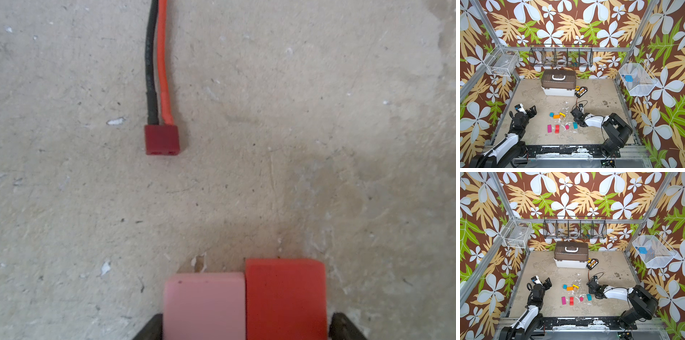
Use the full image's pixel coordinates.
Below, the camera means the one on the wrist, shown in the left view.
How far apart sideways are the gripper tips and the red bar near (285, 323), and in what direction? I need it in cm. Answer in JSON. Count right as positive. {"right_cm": 1.4}
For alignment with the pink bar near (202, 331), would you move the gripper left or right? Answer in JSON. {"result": "left"}
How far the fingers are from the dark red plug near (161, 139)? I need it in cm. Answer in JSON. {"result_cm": 7.9}
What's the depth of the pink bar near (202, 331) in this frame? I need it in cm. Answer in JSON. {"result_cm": 8.6}
